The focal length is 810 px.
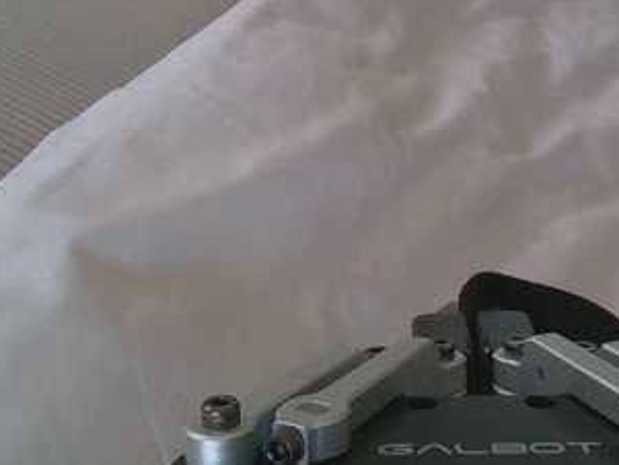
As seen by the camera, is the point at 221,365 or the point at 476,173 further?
the point at 476,173

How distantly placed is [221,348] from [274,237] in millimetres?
79

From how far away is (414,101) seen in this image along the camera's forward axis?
22.91 inches

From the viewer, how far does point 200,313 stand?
341mm

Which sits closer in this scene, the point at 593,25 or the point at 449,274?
the point at 449,274

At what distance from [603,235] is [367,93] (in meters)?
0.20

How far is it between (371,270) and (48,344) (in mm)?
184

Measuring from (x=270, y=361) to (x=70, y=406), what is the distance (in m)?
0.09

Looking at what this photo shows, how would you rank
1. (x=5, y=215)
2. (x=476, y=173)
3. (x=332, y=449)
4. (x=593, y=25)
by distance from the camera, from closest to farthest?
(x=332, y=449), (x=5, y=215), (x=476, y=173), (x=593, y=25)

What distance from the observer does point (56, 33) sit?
2.698 feet

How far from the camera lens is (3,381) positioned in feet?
0.91

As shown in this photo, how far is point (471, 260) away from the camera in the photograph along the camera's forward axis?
48.5 cm

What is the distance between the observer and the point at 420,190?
0.50 m

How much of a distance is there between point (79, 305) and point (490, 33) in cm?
59.4

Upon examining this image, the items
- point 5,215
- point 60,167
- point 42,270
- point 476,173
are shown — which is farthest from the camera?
point 476,173

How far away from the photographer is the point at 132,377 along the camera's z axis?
0.30 m

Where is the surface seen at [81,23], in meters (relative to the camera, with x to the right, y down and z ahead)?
(-0.233, -0.216, 0.853)

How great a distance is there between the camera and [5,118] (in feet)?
2.31

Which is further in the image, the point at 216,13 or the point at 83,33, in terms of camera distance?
the point at 216,13

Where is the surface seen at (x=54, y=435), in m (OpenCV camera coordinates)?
(-0.077, 0.062, 0.272)

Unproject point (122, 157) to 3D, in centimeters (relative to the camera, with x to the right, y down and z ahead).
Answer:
(-8.8, -3.7, 40.0)

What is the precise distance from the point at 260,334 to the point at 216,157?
10.7 cm

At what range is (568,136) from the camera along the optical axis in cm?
67.8
